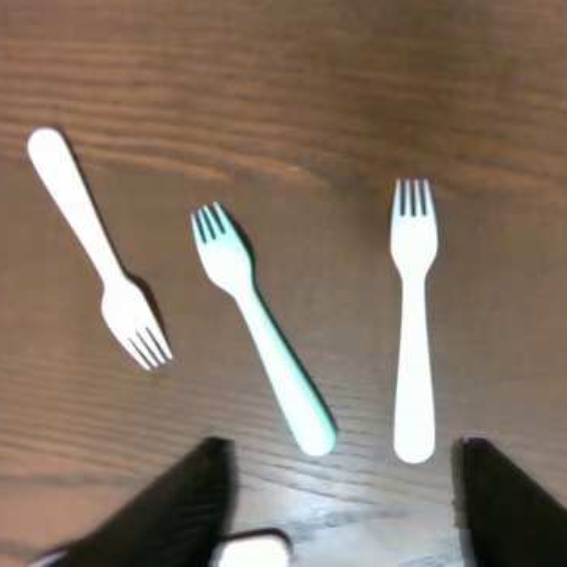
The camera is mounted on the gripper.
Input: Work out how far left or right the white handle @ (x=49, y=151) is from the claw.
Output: Left by 17.6 cm
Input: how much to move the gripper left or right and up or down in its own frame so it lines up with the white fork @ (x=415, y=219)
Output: Right by 4.2 cm, down by 2.2 cm
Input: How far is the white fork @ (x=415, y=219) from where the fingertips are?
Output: Approximately 20.8 cm
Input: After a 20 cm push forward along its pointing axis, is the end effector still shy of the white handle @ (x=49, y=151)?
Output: Yes
